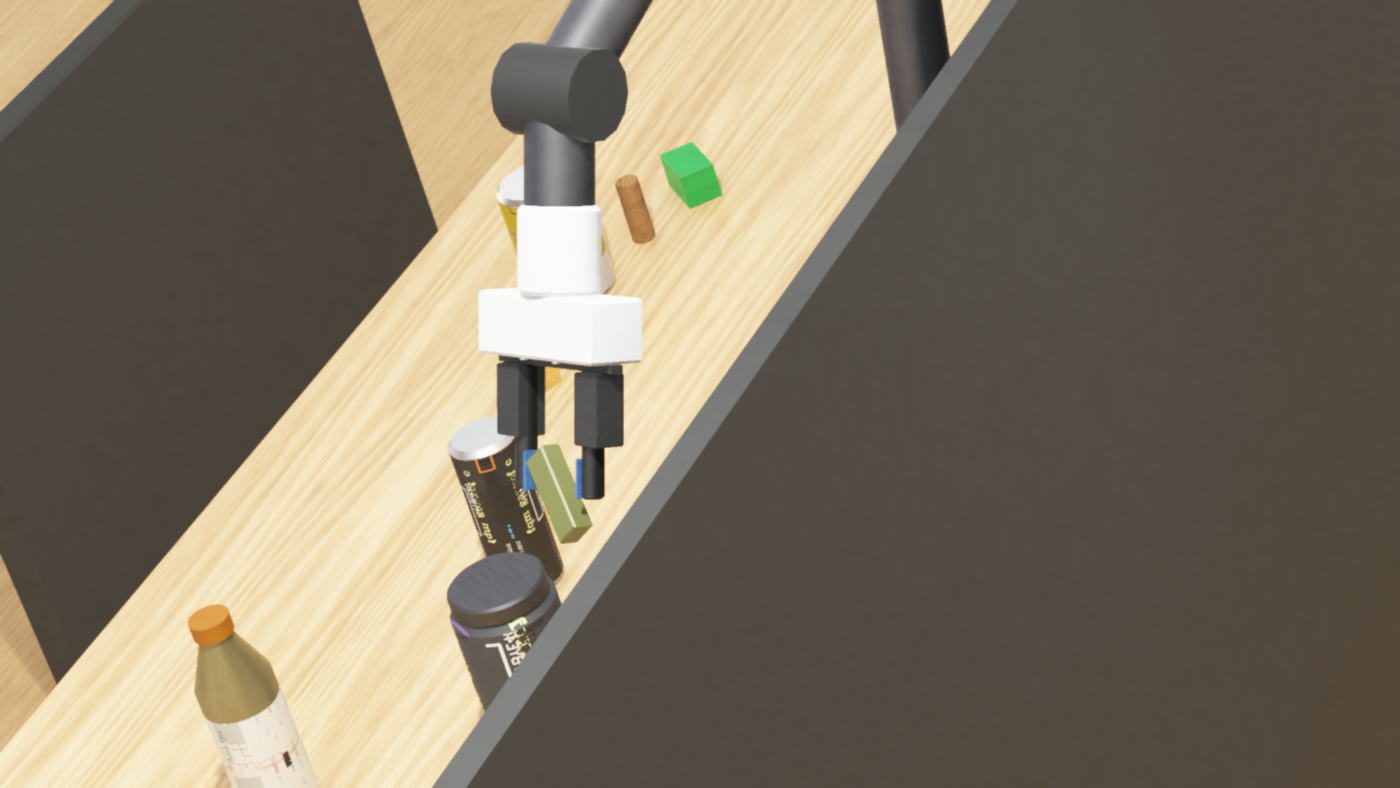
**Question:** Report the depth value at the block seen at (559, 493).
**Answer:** 2.52 m.

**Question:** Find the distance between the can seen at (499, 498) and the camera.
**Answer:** 2.99 m.

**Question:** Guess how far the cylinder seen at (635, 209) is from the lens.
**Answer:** 3.45 m.

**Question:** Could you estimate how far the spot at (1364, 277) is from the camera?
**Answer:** 3.25 m.

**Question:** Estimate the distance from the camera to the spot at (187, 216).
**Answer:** 4.46 m.

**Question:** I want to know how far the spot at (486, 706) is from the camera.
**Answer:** 2.84 m.

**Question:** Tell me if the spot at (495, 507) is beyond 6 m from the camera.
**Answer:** Nope.

